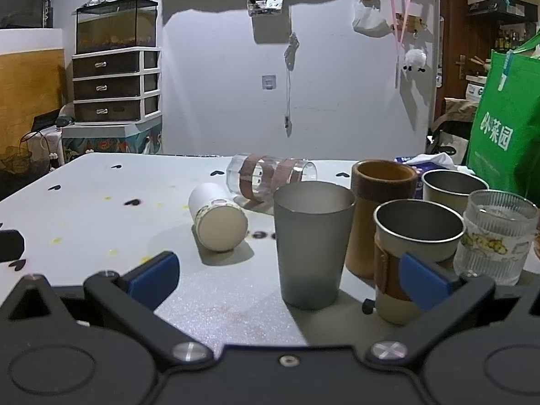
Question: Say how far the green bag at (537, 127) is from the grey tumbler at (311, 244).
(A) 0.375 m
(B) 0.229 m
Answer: (A) 0.375 m

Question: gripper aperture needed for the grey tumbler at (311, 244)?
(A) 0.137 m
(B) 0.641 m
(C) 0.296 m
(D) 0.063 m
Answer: (D) 0.063 m

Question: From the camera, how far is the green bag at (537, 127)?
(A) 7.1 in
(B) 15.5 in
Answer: (B) 15.5 in

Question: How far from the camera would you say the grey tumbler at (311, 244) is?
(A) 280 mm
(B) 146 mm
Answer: (A) 280 mm

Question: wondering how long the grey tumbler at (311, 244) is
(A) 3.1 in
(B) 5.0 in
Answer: (B) 5.0 in

